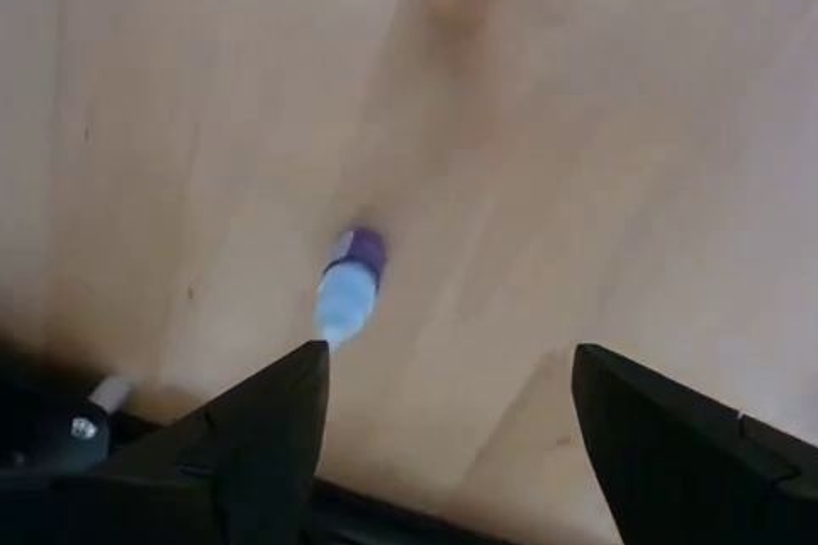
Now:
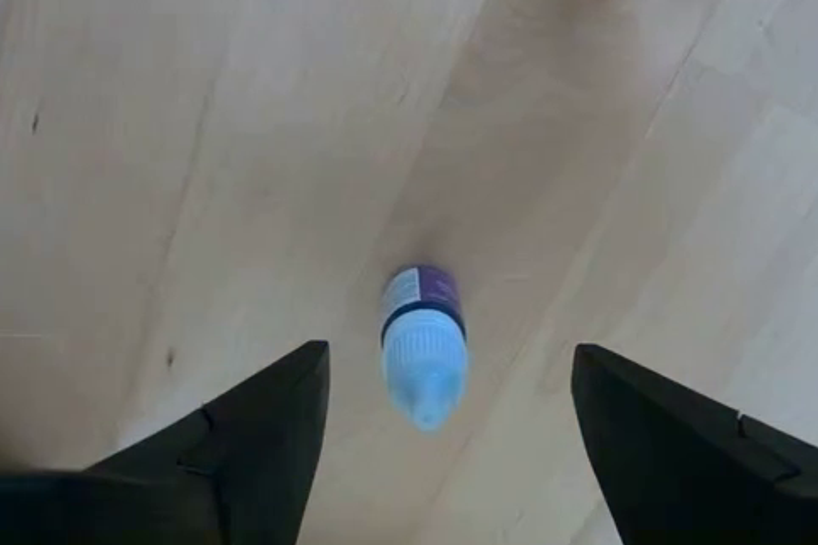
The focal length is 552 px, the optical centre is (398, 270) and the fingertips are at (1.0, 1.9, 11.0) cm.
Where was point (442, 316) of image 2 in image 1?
[362, 268]
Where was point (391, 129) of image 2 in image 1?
[330, 133]
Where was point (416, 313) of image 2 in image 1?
[341, 265]
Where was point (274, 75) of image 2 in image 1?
[243, 104]
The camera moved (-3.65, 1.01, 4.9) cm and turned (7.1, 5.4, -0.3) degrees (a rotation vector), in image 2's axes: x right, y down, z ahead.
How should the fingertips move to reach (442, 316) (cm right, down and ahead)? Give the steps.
Match in image 1: (362, 268)
Lens distortion: small
Corrected for the turn = (362, 268) rotated by (-7.1, -5.4, 0.3) degrees = (309, 337)
Disparity in x = 309 − 442 = -133 px
Pixels from centre = 309 − 398 = -89 px
Depth = (focal length × move right − pixels from centre × move ahead) / disparity = (552 × (-3.65) − (-89) × 4.9) / (-133) = (-2014.8 − (-436.1)) / (-133) = -1578.7 / (-133) = 11.9 cm
Right of the camera = (x − centre x) × depth / focal length = (442 − 398) × 11.9 / 552 = 0.9 cm
Down from the camera = (y − centre y) × depth / focal length = (316 − 270) × 11.9 / 552 = 1.0 cm
From the fingertips = (right, down, depth) − fingertips = (0.9, 1.0, 11.9) − (1.0, 1.9, 11.0) = (-0.1, -0.9, 0.9) cm
Between the fingers? maybe
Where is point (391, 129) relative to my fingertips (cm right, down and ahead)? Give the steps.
Match in image 1: (330, 133)
Lens distortion: small
Corrected for the turn = (330, 133) rotated by (-7.1, -5.4, 0.3) degrees = (279, 202)
Disparity in x = 279 − 391 = -112 px
Pixels from centre = 279 − 398 = -119 px
Depth = (focal length × move right − pixels from centre × move ahead) / disparity = (552 × (-3.65) − (-119) × 4.9) / (-112) = (-2014.8 − (-583.1)) / (-112) = -1431.7 / (-112) = 12.8 cm
Right of the camera = (x − centre x) × depth / focal length = (391 − 398) × 12.8 / 552 = -0.2 cm
Down from the camera = (y − centre y) × depth / focal length = (129 − 270) × 12.8 / 552 = -3.3 cm
From the fingertips = (right, down, depth) − fingertips = (-0.2, -3.3, 12.8) − (1.0, 1.9, 11.0) = (-1.2, -5.2, 1.8) cm
Between the fingers? no
